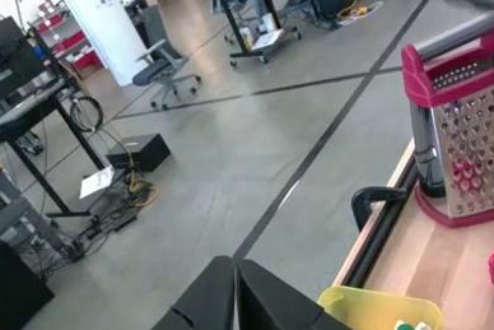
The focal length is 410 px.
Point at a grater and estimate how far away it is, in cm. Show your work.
Position in the image: (476, 140)
Edge pixels: (462, 25), (484, 220)
Apparent size = √((484 - 462)² + (220 - 25)²) = 196 px
Real size ≈ 24.4 cm
Distance from the camera = focal length · real size / apparent size = 410 · 24.4 / 196 = 51.0 cm
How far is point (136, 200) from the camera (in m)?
3.177
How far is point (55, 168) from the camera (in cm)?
454.9
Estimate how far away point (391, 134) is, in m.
2.271
